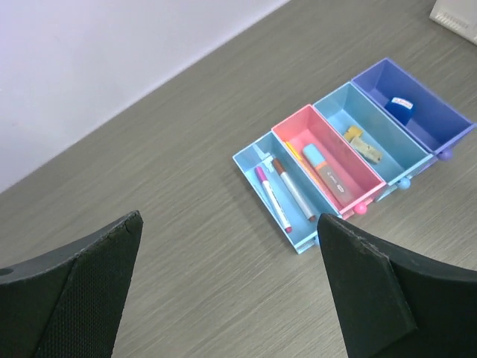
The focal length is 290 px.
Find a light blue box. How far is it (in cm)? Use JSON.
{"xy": [345, 107], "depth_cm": 50.7}
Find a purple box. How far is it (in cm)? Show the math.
Position in the image: (436, 126)
Edges: (364, 71), (457, 142)
Span in the image = sqrt((457 - 364)^2 + (142 - 71)^2) = 117 px
Physical span ≈ 17.5 cm
Distance = focal length * physical span / span in the image = 290 * 17.5 / 117 = 43.4 cm
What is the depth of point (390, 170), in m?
0.46
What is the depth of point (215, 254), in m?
0.47
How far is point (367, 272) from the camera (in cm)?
9.6
